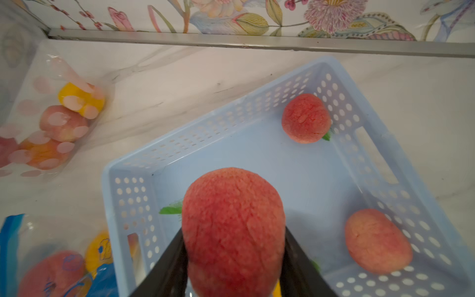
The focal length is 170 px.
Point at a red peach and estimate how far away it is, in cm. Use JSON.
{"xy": [233, 224], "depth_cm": 7.0}
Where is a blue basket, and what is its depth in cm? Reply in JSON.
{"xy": [352, 173], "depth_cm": 24.1}
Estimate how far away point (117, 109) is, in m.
0.345
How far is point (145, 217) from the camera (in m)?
0.255
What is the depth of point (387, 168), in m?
0.192
